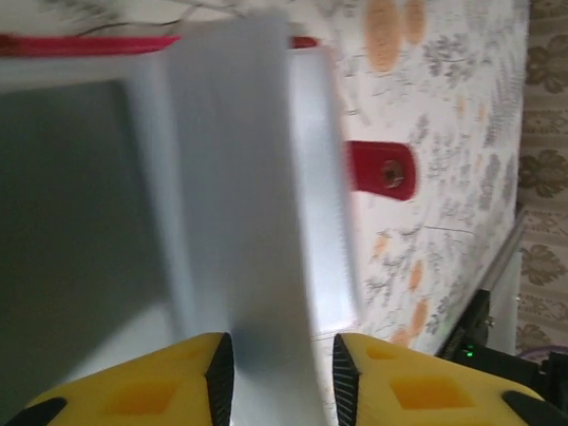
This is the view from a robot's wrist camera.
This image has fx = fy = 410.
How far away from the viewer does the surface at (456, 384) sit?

Roughly 7.0 cm

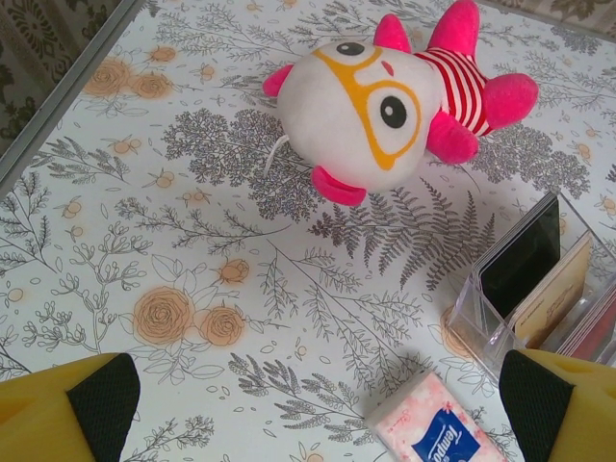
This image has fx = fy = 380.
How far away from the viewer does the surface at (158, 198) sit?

Roughly 28.8 cm

